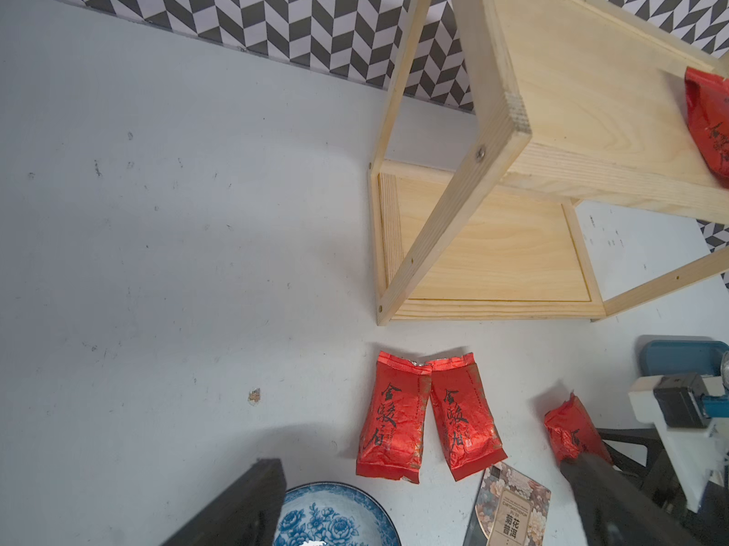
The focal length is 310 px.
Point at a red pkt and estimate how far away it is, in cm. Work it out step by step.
Location: (389, 451)
Edges: (368, 413), (423, 420)
Size in pixels = √((423 − 368)² + (420 − 413)²) = 55 px
Actual size ≈ 5.0 cm
Distance = focal length × actual size ÷ size in pixels = 310 × 5.0 ÷ 55 = 28.2 cm
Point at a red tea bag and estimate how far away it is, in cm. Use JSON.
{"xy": [728, 127], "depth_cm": 21.1}
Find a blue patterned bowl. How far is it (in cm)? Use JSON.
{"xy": [331, 514], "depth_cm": 23.7}
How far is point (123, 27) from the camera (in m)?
0.332
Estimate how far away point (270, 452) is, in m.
0.249
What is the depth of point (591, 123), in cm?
17.8
